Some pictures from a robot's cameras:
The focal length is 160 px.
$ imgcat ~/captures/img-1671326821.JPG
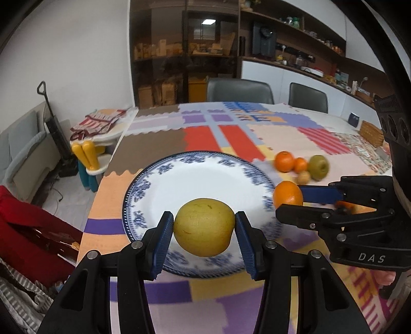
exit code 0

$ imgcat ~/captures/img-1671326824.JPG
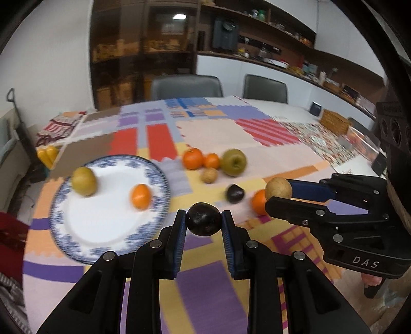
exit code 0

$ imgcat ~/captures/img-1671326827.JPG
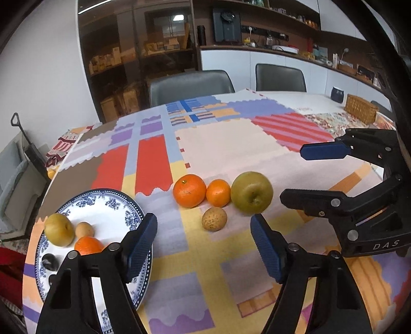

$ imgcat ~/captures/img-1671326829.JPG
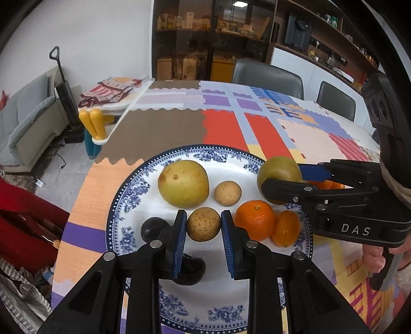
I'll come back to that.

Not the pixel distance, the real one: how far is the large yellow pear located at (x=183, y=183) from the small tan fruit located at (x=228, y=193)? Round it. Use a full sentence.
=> A straight line from the large yellow pear located at (x=183, y=183) to the small tan fruit located at (x=228, y=193) would be 5 centimeters long.
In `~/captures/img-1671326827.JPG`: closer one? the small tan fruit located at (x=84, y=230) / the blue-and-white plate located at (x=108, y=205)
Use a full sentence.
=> Depth-wise, of the small tan fruit located at (x=84, y=230) and the blue-and-white plate located at (x=108, y=205), the nearer is the small tan fruit.
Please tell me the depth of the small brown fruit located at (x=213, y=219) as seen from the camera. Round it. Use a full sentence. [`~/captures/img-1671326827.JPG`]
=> The camera is separated from the small brown fruit located at (x=213, y=219) by 16 centimeters.
